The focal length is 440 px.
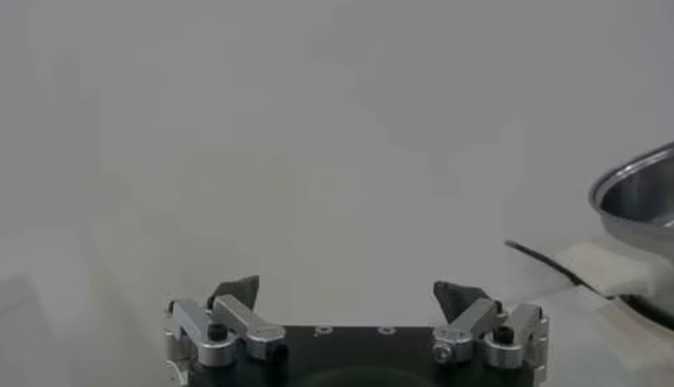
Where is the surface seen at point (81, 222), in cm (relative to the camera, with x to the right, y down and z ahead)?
(-43.5, 4.9, 72.4)

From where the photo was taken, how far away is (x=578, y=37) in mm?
611

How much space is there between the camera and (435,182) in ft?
2.172

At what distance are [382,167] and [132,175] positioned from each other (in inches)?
15.91

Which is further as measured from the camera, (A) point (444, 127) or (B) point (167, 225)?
(B) point (167, 225)

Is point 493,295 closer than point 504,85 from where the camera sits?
No

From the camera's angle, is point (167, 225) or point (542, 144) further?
point (167, 225)

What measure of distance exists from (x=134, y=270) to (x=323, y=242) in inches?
13.01

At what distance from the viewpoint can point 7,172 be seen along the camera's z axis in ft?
2.355

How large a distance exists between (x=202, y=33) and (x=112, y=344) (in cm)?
56.1

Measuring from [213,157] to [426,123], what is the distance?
333mm

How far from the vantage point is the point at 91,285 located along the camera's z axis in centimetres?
74.6

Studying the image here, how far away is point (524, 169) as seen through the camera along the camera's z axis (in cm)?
65.0

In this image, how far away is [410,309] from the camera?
70.2 cm

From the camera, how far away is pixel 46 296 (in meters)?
0.759

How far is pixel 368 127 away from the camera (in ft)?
2.142

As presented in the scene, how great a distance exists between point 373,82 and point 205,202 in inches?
12.81

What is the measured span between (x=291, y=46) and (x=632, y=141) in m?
0.516

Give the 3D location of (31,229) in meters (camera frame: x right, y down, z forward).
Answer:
(-0.531, 0.062, 0.734)

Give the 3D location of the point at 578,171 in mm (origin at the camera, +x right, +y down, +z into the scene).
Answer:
(355, -33, 646)

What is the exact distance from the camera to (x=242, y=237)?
2.306ft
